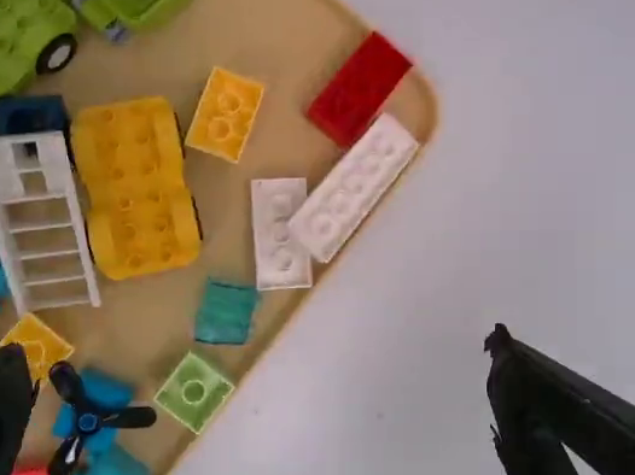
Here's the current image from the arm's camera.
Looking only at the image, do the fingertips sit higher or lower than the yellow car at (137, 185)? lower
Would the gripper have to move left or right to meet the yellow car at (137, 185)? left
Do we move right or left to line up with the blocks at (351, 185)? right
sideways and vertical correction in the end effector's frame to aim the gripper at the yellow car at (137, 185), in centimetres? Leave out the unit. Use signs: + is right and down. (-6.7, 3.5)
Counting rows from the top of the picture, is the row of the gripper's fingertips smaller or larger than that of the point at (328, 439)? smaller
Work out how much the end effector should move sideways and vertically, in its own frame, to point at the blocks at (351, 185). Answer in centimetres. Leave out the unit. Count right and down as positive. (5.4, 4.4)
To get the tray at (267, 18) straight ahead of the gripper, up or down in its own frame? up
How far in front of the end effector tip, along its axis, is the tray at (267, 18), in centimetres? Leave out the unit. 24.6
